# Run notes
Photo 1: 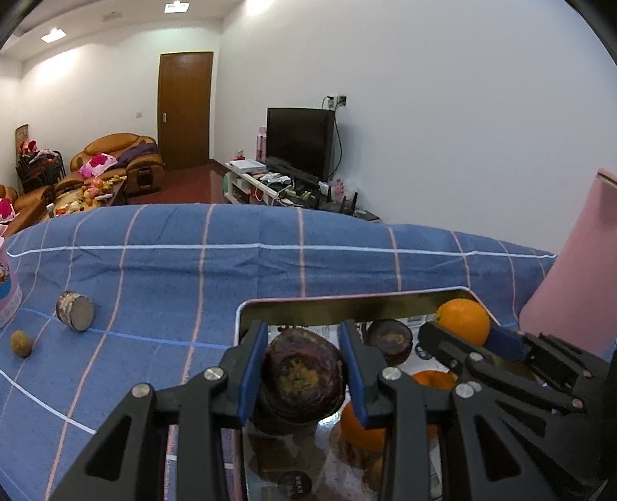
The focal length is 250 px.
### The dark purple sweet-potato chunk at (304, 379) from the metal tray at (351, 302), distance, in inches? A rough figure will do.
Approximately 4 inches

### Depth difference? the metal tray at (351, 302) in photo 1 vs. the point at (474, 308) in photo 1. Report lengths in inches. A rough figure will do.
Approximately 2 inches

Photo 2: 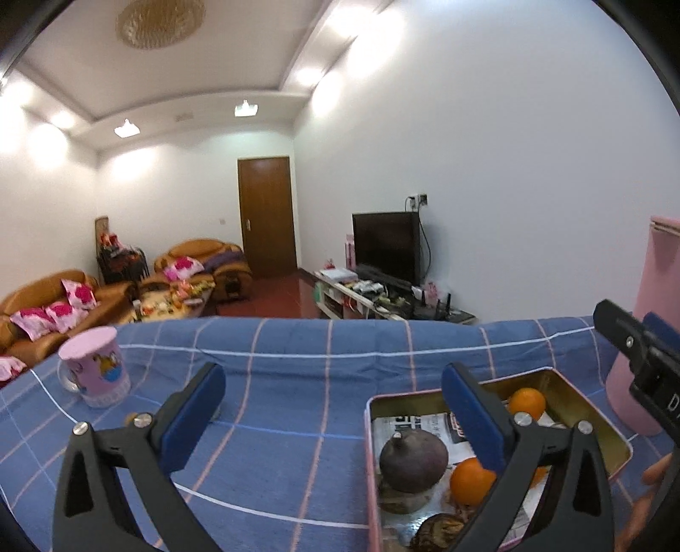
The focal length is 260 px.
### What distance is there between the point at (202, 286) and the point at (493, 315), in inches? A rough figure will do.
Approximately 87 inches

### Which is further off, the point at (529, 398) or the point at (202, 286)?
The point at (202, 286)

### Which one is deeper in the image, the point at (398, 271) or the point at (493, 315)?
The point at (398, 271)

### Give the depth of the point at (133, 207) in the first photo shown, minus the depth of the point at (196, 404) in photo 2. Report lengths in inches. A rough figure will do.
6 inches

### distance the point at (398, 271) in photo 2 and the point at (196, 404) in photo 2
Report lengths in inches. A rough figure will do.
Approximately 65 inches

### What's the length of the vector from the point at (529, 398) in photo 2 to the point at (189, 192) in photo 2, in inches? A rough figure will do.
Approximately 179 inches

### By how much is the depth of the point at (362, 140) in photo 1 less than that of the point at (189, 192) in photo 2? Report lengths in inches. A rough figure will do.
89 inches

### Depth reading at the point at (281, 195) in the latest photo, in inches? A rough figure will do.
Approximately 166 inches

